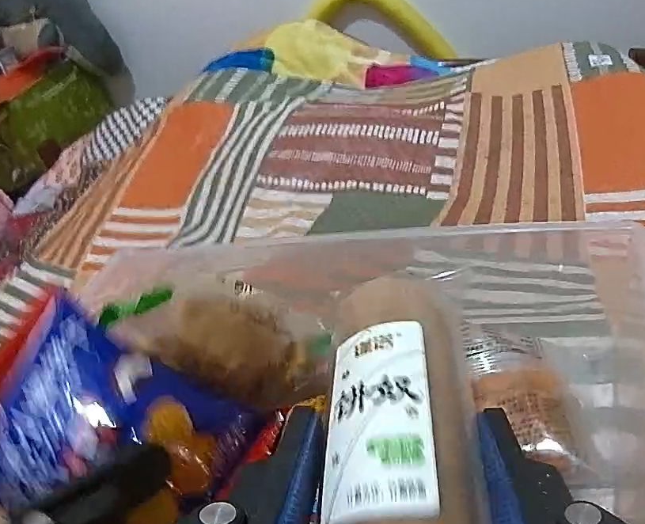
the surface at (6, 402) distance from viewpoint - 13.3 cm
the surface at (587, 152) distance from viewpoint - 40.2 cm
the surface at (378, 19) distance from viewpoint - 131.2 cm
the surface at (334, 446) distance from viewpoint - 10.3 cm
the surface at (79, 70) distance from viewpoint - 147.5 cm
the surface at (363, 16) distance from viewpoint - 131.7 cm
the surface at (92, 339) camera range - 15.2 cm
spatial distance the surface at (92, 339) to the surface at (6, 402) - 3.8 cm
